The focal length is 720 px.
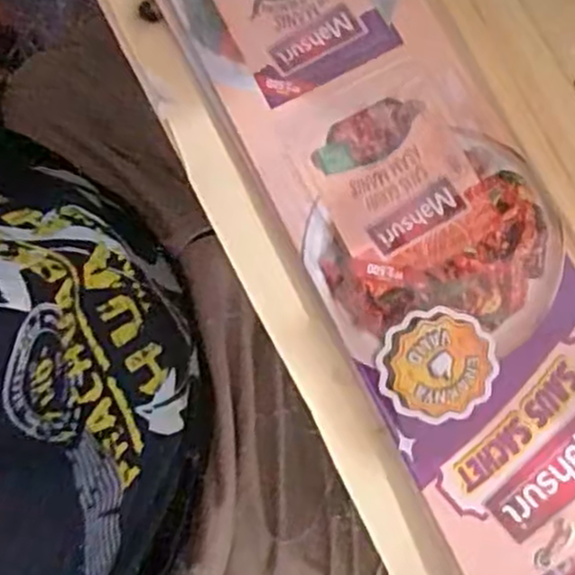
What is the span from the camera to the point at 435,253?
0.349m

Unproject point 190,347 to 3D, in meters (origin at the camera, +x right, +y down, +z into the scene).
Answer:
(-0.059, 0.036, 0.489)

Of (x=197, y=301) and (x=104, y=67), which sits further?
(x=104, y=67)

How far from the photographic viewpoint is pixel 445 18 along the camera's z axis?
0.366 m

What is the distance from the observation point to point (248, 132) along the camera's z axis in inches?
14.43

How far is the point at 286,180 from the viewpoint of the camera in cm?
36.2

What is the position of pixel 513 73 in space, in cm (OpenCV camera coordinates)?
(12.1, -11.5, 36.2)

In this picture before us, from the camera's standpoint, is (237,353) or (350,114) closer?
(350,114)

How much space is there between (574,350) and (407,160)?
0.124 m

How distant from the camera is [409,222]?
1.152ft

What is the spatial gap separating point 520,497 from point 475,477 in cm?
2.2

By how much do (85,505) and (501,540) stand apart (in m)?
0.185

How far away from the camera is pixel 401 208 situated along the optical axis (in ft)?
1.157

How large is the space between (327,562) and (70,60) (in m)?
0.434

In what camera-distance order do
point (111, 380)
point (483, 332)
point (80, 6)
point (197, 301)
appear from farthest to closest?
point (80, 6) > point (197, 301) > point (111, 380) > point (483, 332)

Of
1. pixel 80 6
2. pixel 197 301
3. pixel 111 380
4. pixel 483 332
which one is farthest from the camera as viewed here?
pixel 80 6

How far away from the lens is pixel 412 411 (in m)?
0.344

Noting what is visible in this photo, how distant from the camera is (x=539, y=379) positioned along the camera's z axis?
0.336 metres

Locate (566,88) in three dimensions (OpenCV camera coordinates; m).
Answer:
(0.151, -0.108, 0.362)

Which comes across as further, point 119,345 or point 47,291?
point 119,345

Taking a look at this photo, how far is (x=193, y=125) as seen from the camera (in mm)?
378

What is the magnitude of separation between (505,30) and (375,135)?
97mm

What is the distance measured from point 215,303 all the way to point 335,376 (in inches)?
7.11
